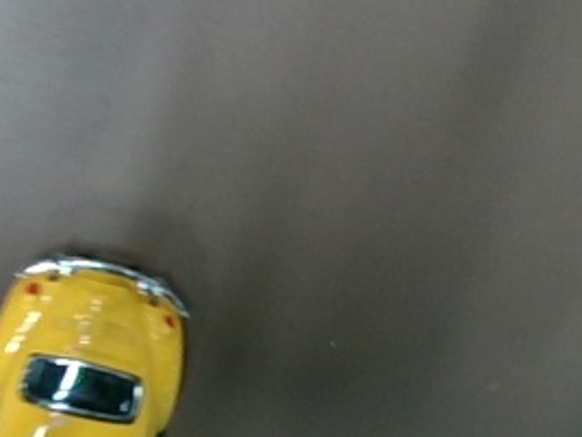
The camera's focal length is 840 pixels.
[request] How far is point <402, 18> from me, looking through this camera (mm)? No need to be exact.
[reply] 203 mm
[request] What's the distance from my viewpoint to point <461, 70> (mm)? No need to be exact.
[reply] 208 mm
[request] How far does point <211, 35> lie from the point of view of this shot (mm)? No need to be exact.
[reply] 195 mm
